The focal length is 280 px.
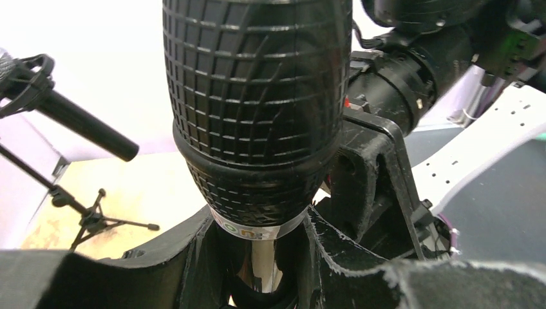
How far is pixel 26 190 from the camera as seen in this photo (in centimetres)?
63.4

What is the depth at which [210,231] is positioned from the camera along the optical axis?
95 millimetres

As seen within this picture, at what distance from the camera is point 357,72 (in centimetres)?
15.6

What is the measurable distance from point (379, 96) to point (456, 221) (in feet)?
1.518

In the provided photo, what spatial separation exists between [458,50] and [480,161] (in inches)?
9.82

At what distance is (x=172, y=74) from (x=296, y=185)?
0.041 metres

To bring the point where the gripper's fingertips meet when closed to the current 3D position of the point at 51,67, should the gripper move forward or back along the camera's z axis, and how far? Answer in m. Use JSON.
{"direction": "forward", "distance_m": 0.194}

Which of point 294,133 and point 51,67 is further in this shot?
point 51,67

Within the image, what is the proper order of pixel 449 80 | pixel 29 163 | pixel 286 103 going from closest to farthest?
pixel 286 103, pixel 449 80, pixel 29 163

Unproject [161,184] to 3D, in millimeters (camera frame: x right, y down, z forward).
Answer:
(-267, 64, 638)

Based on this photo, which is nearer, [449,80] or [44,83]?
[449,80]

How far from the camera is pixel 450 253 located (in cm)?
46.1

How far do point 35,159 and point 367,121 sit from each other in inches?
32.88

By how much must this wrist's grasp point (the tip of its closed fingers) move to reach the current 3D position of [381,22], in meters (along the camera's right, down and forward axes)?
(0.068, -0.102, 0.011)

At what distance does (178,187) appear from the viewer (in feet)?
2.057

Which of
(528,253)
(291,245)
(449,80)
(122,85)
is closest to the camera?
(291,245)

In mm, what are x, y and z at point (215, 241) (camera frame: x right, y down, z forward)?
(-19, 26, 85)

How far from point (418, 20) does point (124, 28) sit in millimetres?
543

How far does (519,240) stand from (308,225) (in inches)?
21.72

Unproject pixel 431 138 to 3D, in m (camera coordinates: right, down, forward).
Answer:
(0.354, -0.043, 0.630)

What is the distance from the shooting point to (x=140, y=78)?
59.1 centimetres

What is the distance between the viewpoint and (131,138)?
2.329 feet

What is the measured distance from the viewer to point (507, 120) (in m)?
0.343

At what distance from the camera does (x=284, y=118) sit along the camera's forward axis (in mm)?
63

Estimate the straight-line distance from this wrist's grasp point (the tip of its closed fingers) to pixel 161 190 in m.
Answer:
0.544

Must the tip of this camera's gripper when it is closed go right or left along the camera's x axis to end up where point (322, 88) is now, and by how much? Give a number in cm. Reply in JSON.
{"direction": "right", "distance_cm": 1.8}

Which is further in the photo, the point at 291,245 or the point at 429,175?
the point at 429,175
